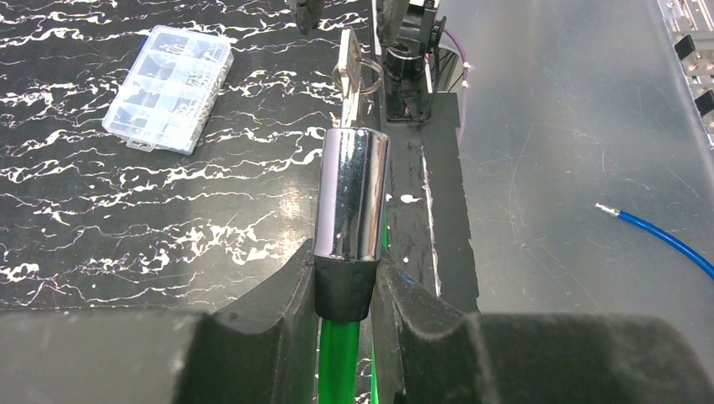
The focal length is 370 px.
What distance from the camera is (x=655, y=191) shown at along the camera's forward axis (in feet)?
1.744

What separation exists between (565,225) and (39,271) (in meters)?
0.759

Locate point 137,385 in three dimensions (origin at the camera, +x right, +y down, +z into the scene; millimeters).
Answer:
(-18, 15, 30)

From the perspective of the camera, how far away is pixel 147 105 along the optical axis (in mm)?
564

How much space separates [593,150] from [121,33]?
826mm

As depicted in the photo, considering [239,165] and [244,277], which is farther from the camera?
[239,165]

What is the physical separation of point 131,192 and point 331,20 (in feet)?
1.450

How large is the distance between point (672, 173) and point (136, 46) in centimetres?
90.1

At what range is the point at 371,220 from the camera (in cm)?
10.8

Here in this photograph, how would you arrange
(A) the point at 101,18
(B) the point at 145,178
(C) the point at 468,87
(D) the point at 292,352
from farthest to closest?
(A) the point at 101,18, (C) the point at 468,87, (B) the point at 145,178, (D) the point at 292,352

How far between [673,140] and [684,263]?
194 mm

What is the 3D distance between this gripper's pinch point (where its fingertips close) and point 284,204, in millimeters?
401

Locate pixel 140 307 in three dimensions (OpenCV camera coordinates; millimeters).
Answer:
(-289, 141, 497)

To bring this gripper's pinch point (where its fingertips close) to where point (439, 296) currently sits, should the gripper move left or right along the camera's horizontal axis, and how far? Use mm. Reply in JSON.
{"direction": "right", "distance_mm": 122}

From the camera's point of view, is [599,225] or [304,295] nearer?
[304,295]

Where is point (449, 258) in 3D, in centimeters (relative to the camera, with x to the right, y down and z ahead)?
(13.7, 7.4, 50.7)

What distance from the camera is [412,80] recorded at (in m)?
0.590

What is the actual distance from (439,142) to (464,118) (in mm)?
61

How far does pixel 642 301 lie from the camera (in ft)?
1.585

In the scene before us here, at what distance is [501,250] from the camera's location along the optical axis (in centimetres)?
50.9

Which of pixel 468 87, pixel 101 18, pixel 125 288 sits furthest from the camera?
pixel 101 18

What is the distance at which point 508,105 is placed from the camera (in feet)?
1.916

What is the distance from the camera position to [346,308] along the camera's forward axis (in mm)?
108

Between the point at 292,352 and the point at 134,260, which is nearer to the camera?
the point at 292,352

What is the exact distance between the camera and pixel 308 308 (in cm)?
10.4

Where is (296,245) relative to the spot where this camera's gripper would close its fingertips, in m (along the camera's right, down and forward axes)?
(-0.074, 0.039, 0.370)

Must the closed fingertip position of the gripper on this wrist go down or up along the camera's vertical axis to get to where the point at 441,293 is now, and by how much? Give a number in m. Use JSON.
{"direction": "down", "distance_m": 0.101}
